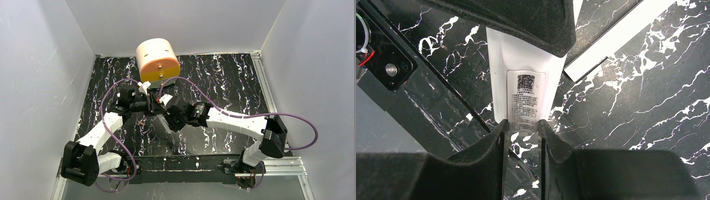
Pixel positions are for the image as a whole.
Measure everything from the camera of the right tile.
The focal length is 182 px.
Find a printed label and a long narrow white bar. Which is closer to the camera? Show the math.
Printed label: pixel (525, 89), depth ≈ 12.1 cm
Long narrow white bar: pixel (615, 41), depth ≈ 21.8 cm
Comparison: 12.1 < 21.8
Closer to the camera: printed label
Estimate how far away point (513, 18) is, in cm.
7.6
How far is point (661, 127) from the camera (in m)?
0.264
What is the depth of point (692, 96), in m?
0.248
